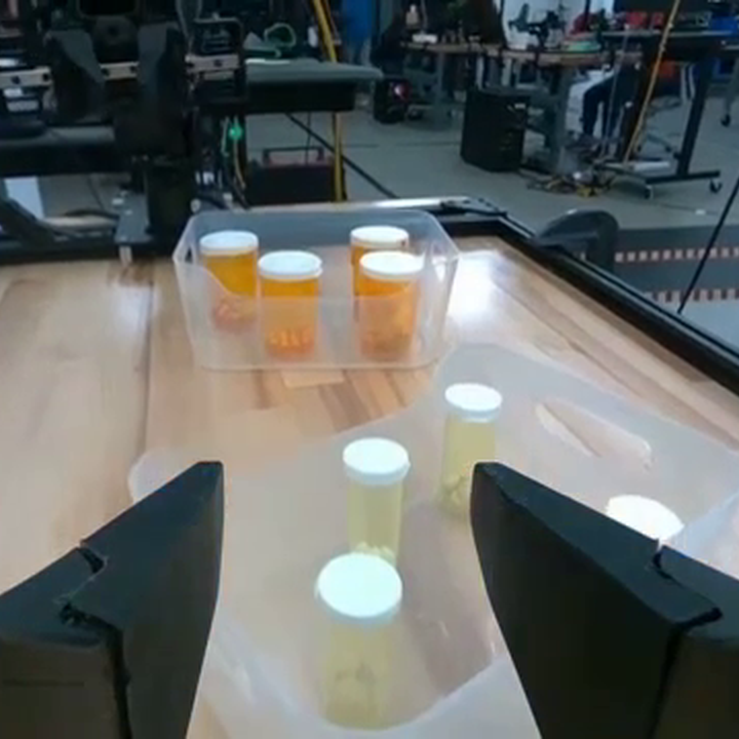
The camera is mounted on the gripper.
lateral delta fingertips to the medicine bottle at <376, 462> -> Seen from the wrist camera, the medicine bottle at <376, 462> is offset from the fingertips by 2.4 centimeters to the right.
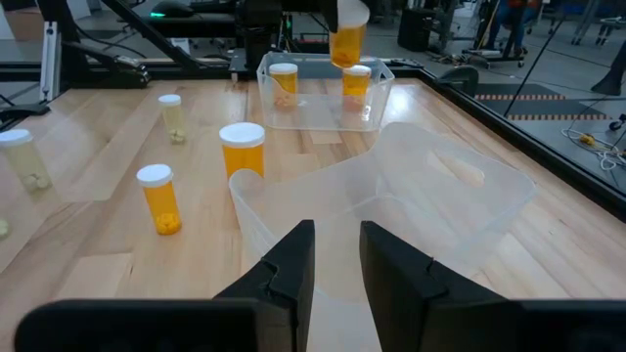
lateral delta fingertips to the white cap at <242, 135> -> Seen from the wrist camera, the white cap at <242, 135> is offset from the fingertips by 7.8 centimeters to the left.
